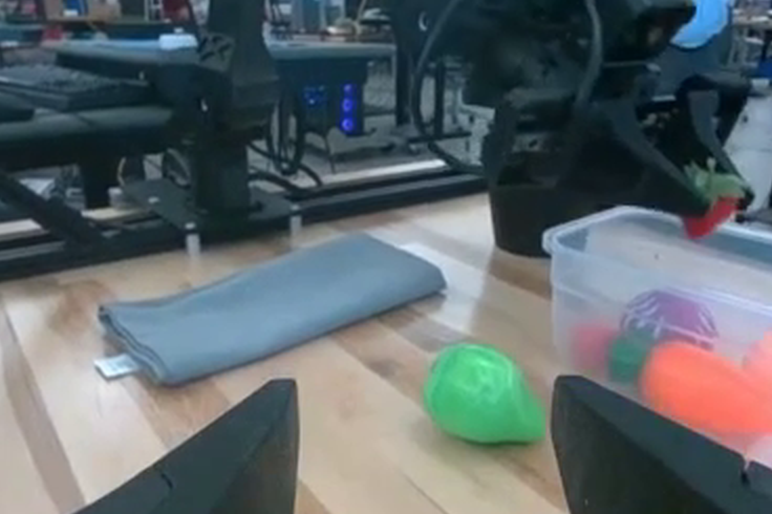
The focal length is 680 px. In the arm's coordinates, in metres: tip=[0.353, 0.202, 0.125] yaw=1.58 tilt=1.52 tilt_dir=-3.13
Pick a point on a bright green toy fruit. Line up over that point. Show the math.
Bright green toy fruit: pixel (483, 408)
Where the gripper would land: below the picture
Error right in the picture ≈ 0.050 m
Error up in the picture ≈ 0.191 m
Picture right, in the arm's axes = (cos(yaw), sin(yaw)) = (cos(1.58), sin(1.58)) = (-0.009, 1.000)
Picture up, in the arm's axes = (-sin(yaw), cos(yaw)) = (-1.000, -0.009)
Move = error right × picture right + error up × picture up = 0.050 × (-0.009, 1.000) + 0.191 × (-1.000, -0.009) = (-0.191, 0.048) m
Goal = tip + move = (0.353, 0.202) + (-0.191, 0.048) = (0.162, 0.250) m
Distance to move = √((-0.191)² + 0.048²) = 0.197 m
Lined up before moving (within 0.02 m)? 0.197 ≥ 0.02, so no
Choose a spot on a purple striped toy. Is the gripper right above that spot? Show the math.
Purple striped toy: pixel (666, 315)
Where the gripper would land: below the picture
Error right in the picture ≈ 0.145 m
Error up in the picture ≈ 0.222 m
Picture right, in the arm's axes = (cos(yaw), sin(yaw)) = (cos(1.58), sin(1.58)) = (-0.009, 1.000)
Picture up, in the arm's axes = (-sin(yaw), cos(yaw)) = (-1.000, -0.009)
Move = error right × picture right + error up × picture up = 0.145 × (-0.009, 1.000) + 0.222 × (-1.000, -0.009) = (-0.223, 0.143) m
Goal = tip + move = (0.353, 0.202) + (-0.223, 0.143) = (0.130, 0.345) m
Distance to move = √((-0.223)² + 0.143²) = 0.265 m
Lined up (within 0.02 m)? 0.265 ≥ 0.02, so no
